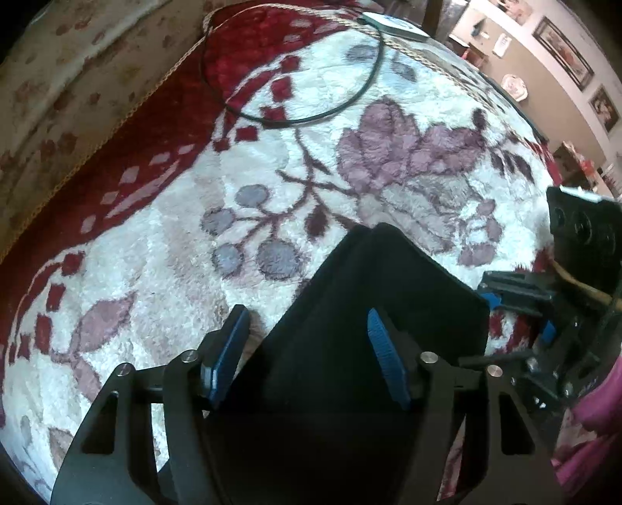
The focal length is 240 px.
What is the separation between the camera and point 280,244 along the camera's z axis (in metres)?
0.145

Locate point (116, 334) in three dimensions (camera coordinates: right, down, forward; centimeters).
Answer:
(-10.5, 4.4, 9.4)

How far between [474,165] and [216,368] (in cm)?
22.4

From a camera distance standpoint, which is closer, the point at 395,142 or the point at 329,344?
the point at 329,344

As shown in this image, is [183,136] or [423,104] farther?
[183,136]

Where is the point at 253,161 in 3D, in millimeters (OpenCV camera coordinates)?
(-46, -78, 188)

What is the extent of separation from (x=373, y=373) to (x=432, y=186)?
0.496 ft

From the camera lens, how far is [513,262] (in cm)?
15.7

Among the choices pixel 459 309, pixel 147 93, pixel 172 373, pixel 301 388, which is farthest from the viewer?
pixel 147 93

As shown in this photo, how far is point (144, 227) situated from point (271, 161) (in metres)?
0.114

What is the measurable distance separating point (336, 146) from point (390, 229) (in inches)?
3.80

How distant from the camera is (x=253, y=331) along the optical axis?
0.381 feet

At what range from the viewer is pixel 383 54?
15.9cm

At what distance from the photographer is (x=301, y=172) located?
0.189 meters

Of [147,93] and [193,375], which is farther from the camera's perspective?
[147,93]

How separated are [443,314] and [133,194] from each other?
233 millimetres

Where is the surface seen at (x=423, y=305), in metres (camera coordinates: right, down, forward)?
(0.063, 0.028, 0.119)

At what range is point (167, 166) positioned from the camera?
0.169 m

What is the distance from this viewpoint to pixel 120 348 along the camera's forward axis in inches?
3.57

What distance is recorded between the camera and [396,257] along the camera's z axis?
13.0cm

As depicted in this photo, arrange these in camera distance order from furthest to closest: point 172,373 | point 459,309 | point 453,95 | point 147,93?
1. point 147,93
2. point 453,95
3. point 459,309
4. point 172,373

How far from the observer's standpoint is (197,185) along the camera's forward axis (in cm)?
16.1

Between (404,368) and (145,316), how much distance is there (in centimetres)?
12.4
